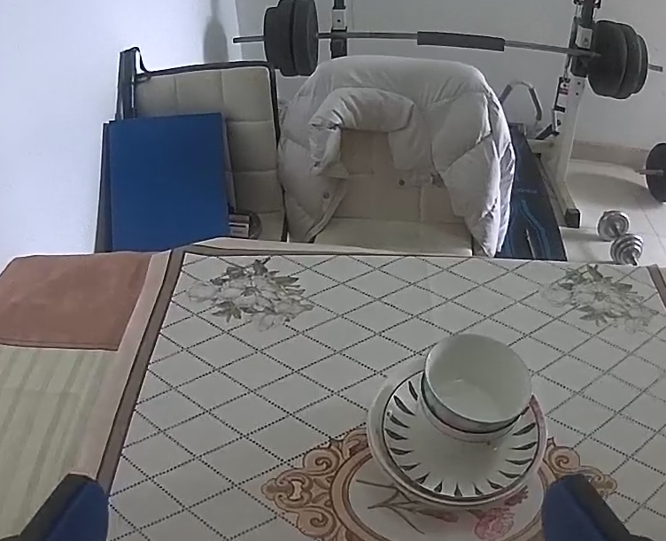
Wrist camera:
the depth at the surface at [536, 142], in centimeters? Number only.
228.3
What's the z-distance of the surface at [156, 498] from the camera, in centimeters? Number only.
54.1
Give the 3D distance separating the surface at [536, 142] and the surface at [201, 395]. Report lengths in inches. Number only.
82.2
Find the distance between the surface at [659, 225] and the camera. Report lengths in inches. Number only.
80.6
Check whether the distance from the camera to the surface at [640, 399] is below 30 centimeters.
No
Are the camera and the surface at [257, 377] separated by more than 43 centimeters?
Yes
